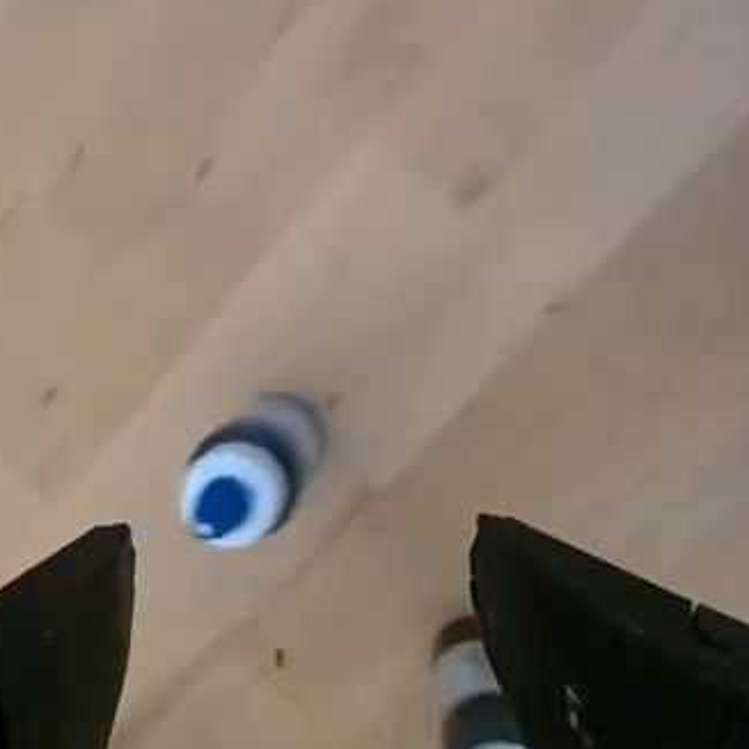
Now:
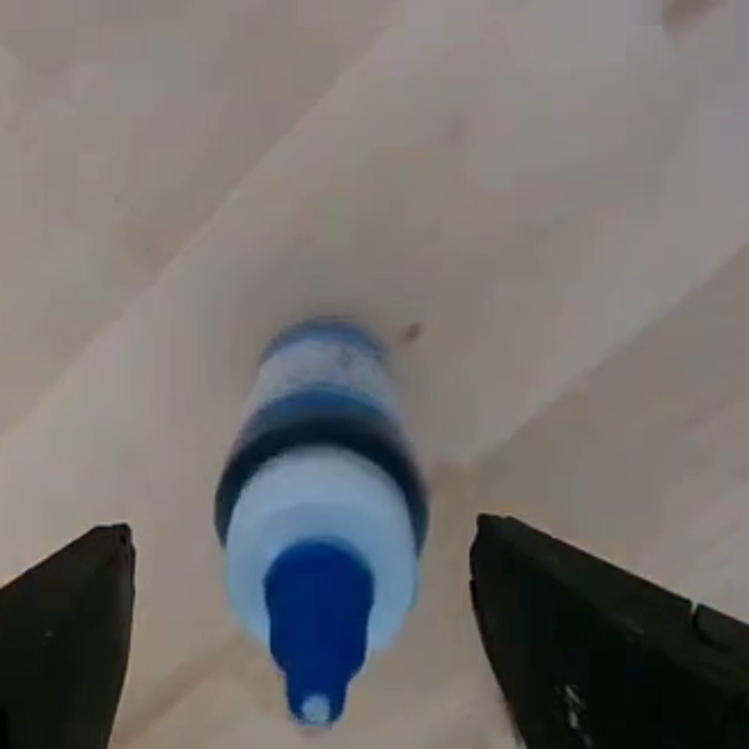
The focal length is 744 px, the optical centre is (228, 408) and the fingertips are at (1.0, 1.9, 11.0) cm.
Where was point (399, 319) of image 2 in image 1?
[324, 391]
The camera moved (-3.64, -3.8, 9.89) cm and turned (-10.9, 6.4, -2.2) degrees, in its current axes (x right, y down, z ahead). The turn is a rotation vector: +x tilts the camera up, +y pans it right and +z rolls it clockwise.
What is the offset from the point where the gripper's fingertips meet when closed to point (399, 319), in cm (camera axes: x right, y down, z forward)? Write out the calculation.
Same point in image 1: (324, 391)
Lens distortion: small
Corrected for the turn = (324, 391) rotated by (10.9, -6.4, 2.2) degrees = (245, 250)
Shift in x = 245 − 399 = -154 px
Pixels from centre = 245 − 228 = 17 px
Depth = (focal length × move right − pixels from centre × move ahead) ÷ shift = (744 × (-3.64) − 17 × 9.89) ÷ (-154) = (-2708.16 − 168.13) ÷ (-154) = -2876.29 ÷ (-154) = 18.7 cm
Right of the camera = (x − centre x) × depth ÷ focal length = (399 − 228) × 18.7 ÷ 744 = 4.3 cm
Down from the camera = (y − centre y) × depth ÷ focal length = (319 − 408) × 18.7 ÷ 744 = -2.2 cm
Offset = (right, down, depth) − fingertips = (4.3, -2.2, 18.7) − (1.0, 1.9, 11.0) = (3.3, -4.1, 7.7) cm
Is that point where the fingertips would close? no
